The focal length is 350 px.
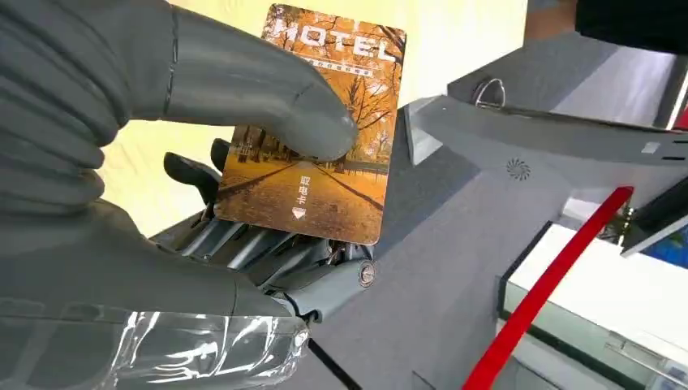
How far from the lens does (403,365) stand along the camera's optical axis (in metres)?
2.427

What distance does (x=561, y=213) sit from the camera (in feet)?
12.658

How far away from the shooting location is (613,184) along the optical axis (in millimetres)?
1100

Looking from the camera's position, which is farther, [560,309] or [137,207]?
[560,309]

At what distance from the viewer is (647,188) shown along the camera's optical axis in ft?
3.410

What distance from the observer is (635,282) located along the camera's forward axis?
111.51 inches

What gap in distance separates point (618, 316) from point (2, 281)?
3438 millimetres

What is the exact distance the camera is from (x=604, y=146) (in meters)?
1.127

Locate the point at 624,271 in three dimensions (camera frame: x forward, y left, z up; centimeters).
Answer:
(292.3, -235.4, -62.2)

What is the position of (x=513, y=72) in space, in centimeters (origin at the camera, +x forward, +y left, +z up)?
(220.3, -106.4, 79.1)

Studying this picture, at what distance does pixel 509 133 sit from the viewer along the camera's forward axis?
135.0cm

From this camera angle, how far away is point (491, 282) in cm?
305.1

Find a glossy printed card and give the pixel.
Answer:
(341, 195)

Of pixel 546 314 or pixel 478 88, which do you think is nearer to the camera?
pixel 478 88

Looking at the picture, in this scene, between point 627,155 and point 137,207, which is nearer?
point 137,207

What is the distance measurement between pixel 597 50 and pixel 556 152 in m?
2.783

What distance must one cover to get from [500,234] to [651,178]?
1917 millimetres

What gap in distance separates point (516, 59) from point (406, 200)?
120.1 centimetres
